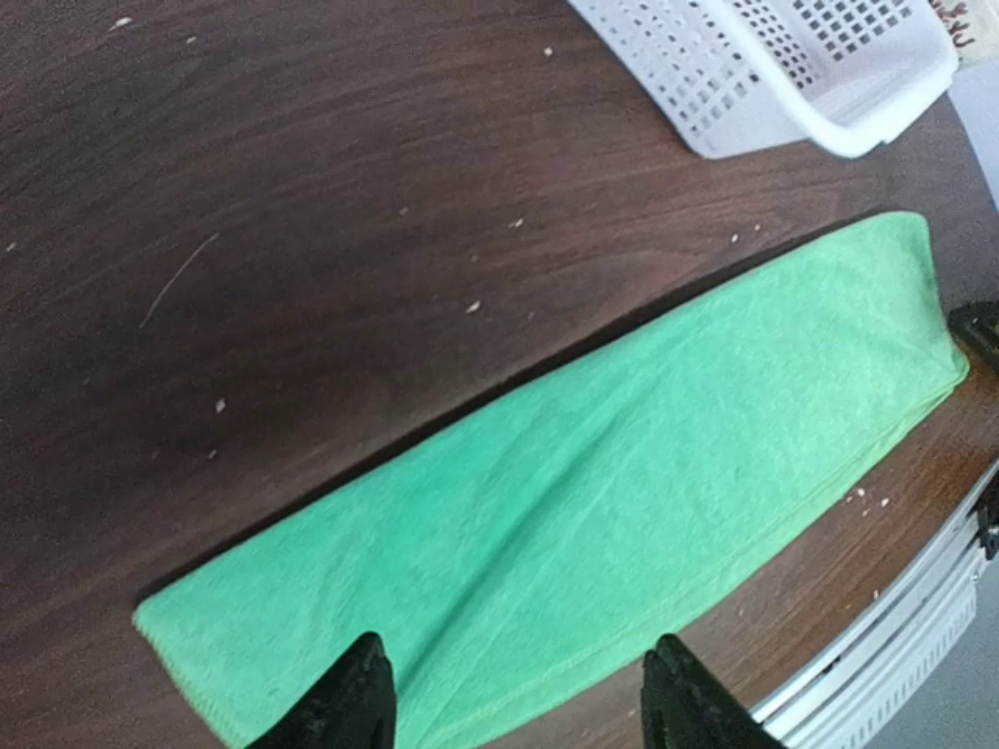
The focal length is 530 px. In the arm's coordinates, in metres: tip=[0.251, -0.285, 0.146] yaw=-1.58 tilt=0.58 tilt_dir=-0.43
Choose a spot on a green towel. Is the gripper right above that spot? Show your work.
Green towel: pixel (522, 553)
Where the gripper would land: (438, 541)
Error right in the picture ~ 0.037 m
Error up in the picture ~ -0.007 m
Picture right, in the arm's axes = (cos(yaw), sin(yaw)) = (cos(-1.58), sin(-1.58)) = (-0.009, -1.000)
Picture up, in the arm's axes = (-sin(yaw), cos(yaw)) = (1.000, -0.009)
Move = error right * picture right + error up * picture up = 0.037 * (-0.009, -1.000) + (-0.007) * (1.000, -0.009) = (-0.007, -0.037) m
Target = tip + move = (0.251, -0.285) + (-0.007, -0.037) = (0.244, -0.322) m
Distance to move = sqrt((-0.007)**2 + (-0.037)**2) = 0.038 m
Lined up (within 0.02 m)? 0.038 >= 0.02, so no
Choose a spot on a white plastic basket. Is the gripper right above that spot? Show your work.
White plastic basket: pixel (746, 74)
Where the gripper would land: (438, 541)
Error right in the picture ~ 0.113 m
Error up in the picture ~ 0.198 m
Picture right, in the arm's axes = (cos(yaw), sin(yaw)) = (cos(-1.58), sin(-1.58)) = (-0.009, -1.000)
Picture up, in the arm's axes = (-sin(yaw), cos(yaw)) = (1.000, -0.009)
Move = error right * picture right + error up * picture up = 0.113 * (-0.009, -1.000) + 0.198 * (1.000, -0.009) = (0.197, -0.115) m
Target = tip + move = (0.251, -0.285) + (0.197, -0.115) = (0.448, -0.400) m
Distance to move = sqrt(0.197**2 + (-0.115)**2) = 0.228 m
Lined up (within 0.02 m)? 0.228 >= 0.02, so no
